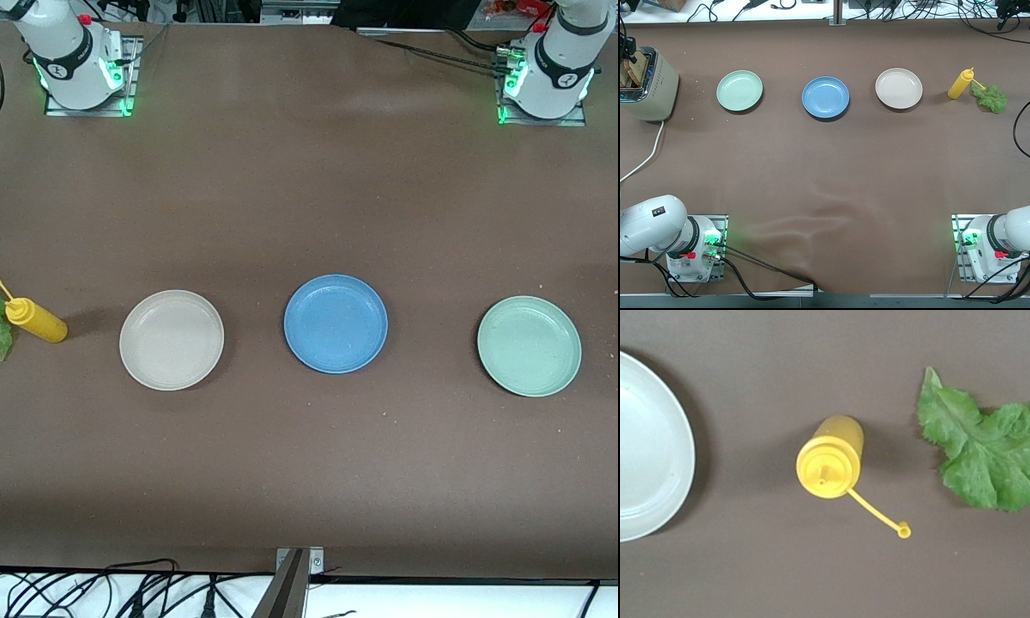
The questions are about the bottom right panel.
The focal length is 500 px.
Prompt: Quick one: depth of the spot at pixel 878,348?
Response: Looks like 483 millimetres.

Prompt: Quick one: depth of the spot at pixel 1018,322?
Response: Looks like 462 millimetres.

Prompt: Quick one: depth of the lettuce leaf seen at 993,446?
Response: Looks like 482 millimetres.

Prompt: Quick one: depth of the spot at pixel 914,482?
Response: Looks like 510 millimetres.

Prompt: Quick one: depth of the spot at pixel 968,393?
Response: Looks like 483 millimetres.

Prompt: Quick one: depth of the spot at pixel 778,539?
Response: Looks like 540 millimetres.

